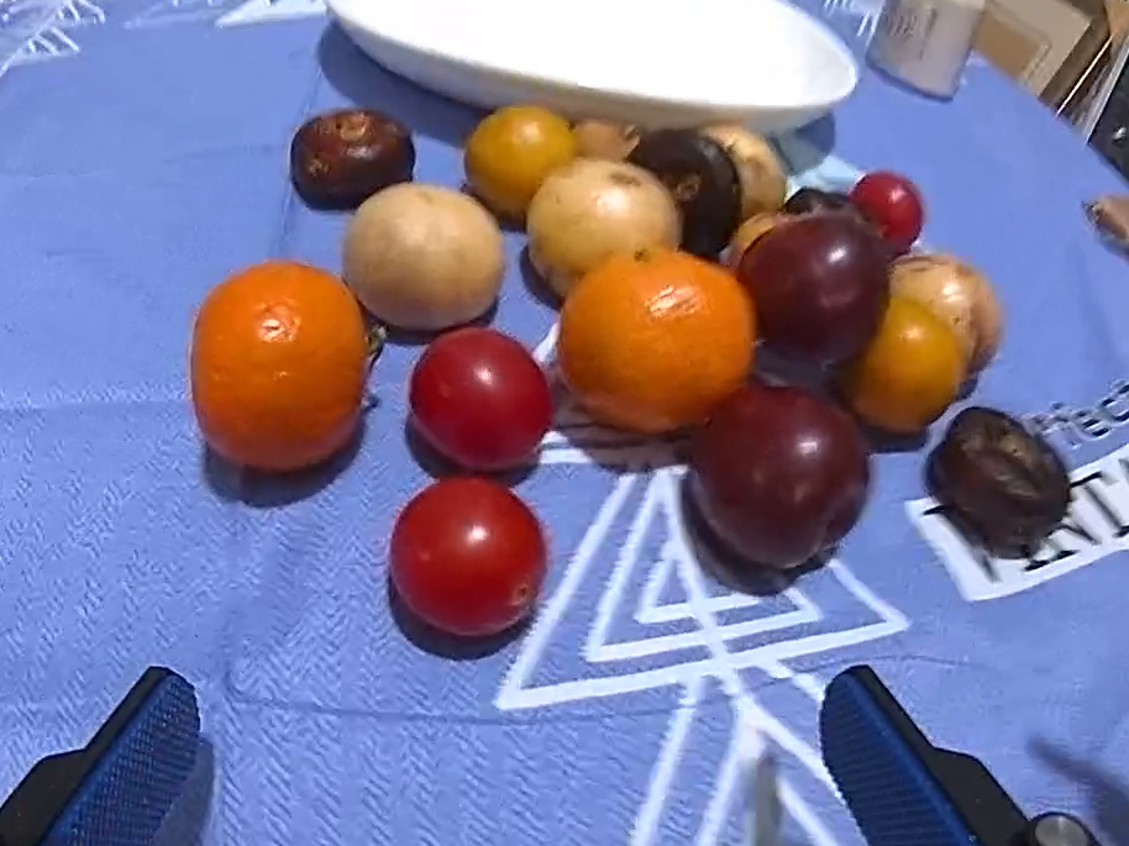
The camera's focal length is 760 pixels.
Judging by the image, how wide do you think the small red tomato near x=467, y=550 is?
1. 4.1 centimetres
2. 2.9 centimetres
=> 2
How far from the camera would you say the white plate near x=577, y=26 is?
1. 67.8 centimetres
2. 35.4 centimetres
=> 2
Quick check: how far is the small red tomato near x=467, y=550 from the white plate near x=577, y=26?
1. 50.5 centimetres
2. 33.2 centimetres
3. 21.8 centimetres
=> 2
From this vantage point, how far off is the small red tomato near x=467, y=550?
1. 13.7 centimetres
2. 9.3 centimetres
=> 1
